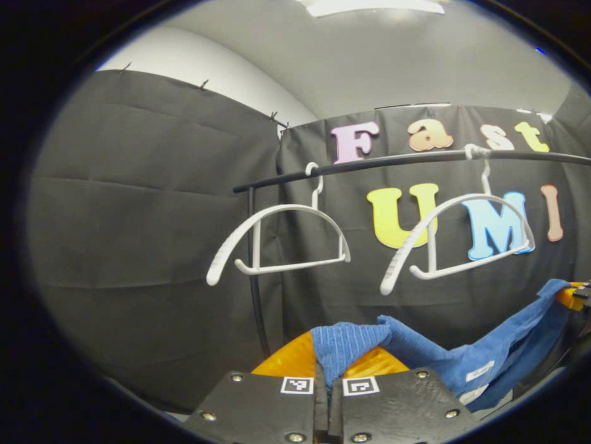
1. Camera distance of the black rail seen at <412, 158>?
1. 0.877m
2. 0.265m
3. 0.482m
2
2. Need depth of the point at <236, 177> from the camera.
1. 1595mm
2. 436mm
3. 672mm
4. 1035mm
4
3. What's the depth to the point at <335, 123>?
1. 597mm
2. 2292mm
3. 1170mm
3
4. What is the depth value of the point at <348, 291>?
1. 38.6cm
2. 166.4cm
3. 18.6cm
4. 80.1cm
4
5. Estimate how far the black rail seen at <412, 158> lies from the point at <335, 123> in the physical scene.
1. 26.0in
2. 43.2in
2
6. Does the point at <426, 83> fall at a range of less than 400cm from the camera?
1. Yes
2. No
1
